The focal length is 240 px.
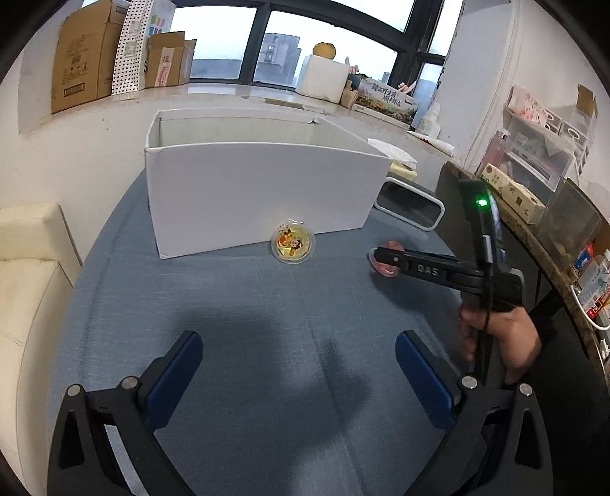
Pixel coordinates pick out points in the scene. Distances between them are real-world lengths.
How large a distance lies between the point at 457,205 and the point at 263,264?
0.89 metres

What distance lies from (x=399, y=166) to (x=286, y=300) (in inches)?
14.65

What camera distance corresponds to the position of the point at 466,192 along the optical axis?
0.17m

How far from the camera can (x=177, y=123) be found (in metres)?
0.28

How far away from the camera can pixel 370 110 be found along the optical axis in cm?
73.7

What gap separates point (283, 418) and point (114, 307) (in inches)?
6.81

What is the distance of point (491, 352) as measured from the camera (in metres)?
0.16

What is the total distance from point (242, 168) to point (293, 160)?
0.165 ft

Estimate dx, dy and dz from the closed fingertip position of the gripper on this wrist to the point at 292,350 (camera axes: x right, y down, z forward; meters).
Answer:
(-0.006, 0.037, 0.055)

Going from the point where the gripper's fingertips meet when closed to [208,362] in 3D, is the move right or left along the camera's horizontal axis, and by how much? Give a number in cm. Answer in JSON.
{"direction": "left", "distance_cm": 7.0}

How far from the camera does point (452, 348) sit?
0.736 ft

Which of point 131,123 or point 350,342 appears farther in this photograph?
point 131,123

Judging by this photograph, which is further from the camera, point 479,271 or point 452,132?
point 452,132

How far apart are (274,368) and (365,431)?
90 millimetres

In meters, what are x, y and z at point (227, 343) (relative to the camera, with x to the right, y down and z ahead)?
(-0.059, 0.064, 0.175)

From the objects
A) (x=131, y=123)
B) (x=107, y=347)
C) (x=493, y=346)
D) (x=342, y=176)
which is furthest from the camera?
(x=131, y=123)

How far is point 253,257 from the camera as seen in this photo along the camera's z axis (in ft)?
0.82

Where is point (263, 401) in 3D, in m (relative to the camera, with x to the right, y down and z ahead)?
(-0.027, 0.100, 0.149)

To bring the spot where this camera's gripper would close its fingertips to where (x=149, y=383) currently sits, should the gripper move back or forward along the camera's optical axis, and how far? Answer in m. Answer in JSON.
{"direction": "back", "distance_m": 0.067}

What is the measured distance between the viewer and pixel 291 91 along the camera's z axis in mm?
806

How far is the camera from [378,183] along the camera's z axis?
0.29m

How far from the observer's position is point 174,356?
8.2 cm

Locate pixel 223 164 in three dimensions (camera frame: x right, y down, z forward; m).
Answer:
(-0.065, -0.084, 0.179)

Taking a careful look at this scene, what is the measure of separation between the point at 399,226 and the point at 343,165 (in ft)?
0.68

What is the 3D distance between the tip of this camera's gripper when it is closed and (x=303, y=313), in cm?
8.5

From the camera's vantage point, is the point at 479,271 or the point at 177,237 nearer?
the point at 479,271

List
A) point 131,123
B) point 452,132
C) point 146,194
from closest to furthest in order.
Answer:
point 146,194
point 131,123
point 452,132
